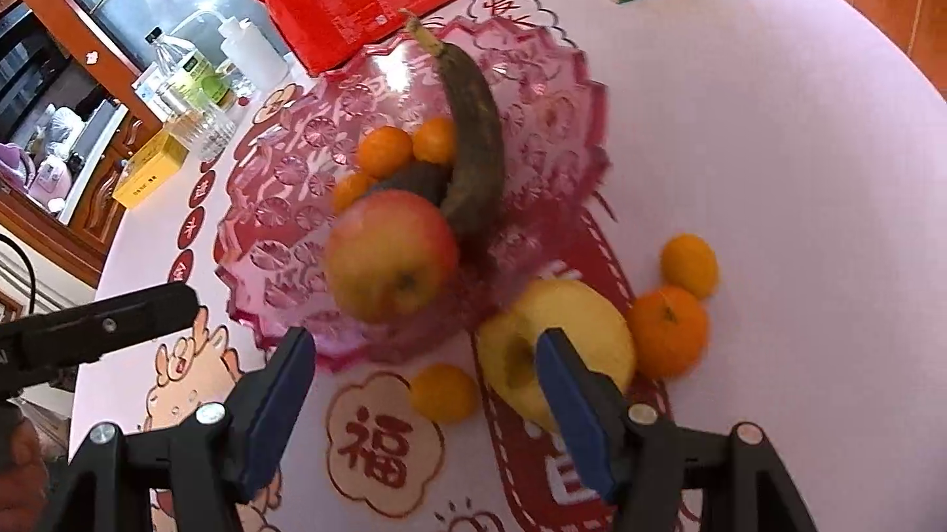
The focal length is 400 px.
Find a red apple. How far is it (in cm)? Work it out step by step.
Pixel: (391, 251)
Opposite edges: (328, 285), (448, 225)
Span in pixels = √((448 - 328)² + (285 - 225)²) = 134 px
Real span ≈ 6.1 cm
Depth = focal length · real span / span in pixels = 400 · 6.1 / 134 = 18.2 cm
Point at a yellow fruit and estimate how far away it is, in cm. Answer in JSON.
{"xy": [686, 260], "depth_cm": 16.8}
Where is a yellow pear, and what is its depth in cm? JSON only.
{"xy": [595, 328], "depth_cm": 14.6}
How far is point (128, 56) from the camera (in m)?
0.561
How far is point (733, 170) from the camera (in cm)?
20.2
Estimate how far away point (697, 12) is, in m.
0.284
